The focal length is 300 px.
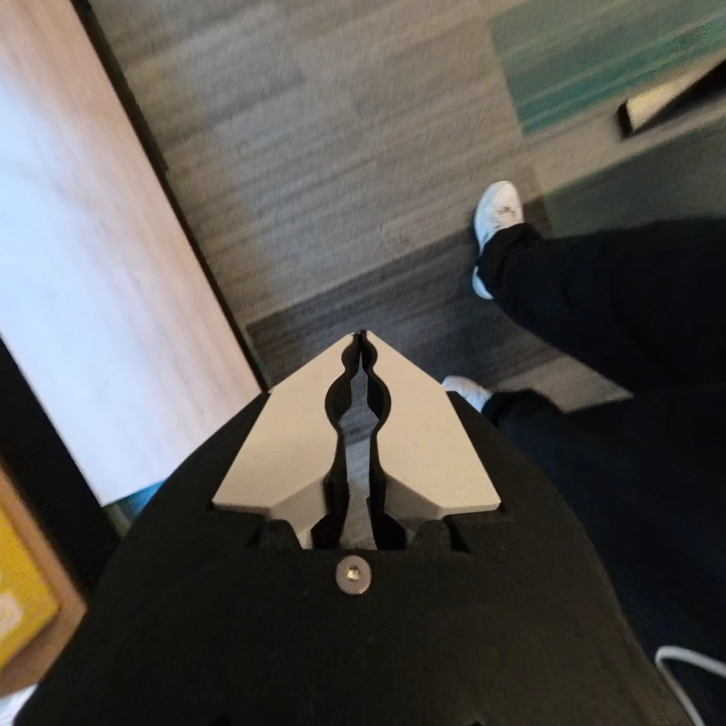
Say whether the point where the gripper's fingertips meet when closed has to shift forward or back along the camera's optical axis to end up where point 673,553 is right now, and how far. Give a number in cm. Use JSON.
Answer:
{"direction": "forward", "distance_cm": 5.0}

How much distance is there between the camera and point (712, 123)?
833mm

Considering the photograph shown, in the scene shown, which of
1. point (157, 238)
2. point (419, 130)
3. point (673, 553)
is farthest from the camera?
point (419, 130)

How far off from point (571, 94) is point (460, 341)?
2.347 feet

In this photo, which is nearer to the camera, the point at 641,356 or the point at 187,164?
the point at 641,356

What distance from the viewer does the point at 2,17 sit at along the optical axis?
2.283 feet

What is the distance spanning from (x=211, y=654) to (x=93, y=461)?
111.3 centimetres

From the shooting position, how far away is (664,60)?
80.9 centimetres

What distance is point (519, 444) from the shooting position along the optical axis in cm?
44.5

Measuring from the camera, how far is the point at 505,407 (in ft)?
2.11

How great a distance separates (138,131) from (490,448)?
3.547ft

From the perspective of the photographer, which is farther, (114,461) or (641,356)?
(114,461)

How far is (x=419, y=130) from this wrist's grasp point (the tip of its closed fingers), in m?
0.92

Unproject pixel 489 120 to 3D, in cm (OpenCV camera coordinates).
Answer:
(34.3, -65.5, 82.4)

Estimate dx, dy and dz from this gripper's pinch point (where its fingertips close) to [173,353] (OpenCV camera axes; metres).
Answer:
(-0.502, -0.010, 0.656)

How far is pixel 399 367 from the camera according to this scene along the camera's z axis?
107 mm

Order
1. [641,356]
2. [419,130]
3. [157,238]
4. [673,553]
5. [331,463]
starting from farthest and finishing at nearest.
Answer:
[419,130]
[157,238]
[641,356]
[673,553]
[331,463]

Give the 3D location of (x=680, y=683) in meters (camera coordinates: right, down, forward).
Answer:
(0.192, 0.194, 0.185)

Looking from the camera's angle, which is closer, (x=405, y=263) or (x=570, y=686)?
(x=570, y=686)

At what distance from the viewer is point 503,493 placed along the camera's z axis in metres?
0.07

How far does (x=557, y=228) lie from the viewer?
86.6 centimetres

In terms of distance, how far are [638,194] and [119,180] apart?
1377mm

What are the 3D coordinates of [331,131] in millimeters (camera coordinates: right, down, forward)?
(-84, -624, 822)

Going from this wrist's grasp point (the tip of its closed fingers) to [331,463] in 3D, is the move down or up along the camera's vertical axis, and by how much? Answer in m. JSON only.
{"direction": "down", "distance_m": 0.039}

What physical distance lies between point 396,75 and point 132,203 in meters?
0.76

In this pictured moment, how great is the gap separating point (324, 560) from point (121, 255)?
0.99 m

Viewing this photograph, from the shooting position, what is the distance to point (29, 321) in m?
0.79
